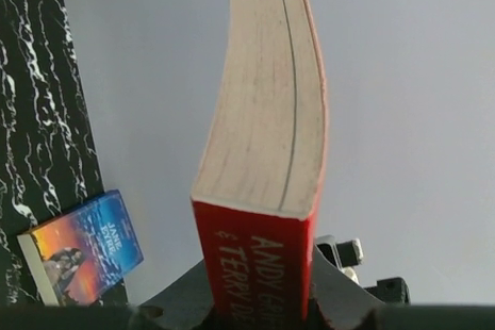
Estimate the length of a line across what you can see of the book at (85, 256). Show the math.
True span ≈ 14.5 cm
Endpoints: (64, 214), (103, 292)
Apparent span = √((103 - 64)² + (292 - 214)²) = 87 px
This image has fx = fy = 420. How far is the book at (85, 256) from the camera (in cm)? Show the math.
Distance from the camera = focal length × true span / apparent span = 420 × 14.5 / 87 = 70.0 cm
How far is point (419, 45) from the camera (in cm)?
62.0
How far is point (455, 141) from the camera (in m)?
0.622
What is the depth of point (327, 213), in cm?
69.4
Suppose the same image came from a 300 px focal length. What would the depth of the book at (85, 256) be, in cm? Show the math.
Distance from the camera = focal length × true span / apparent span = 300 × 14.5 / 87 = 50.0 cm
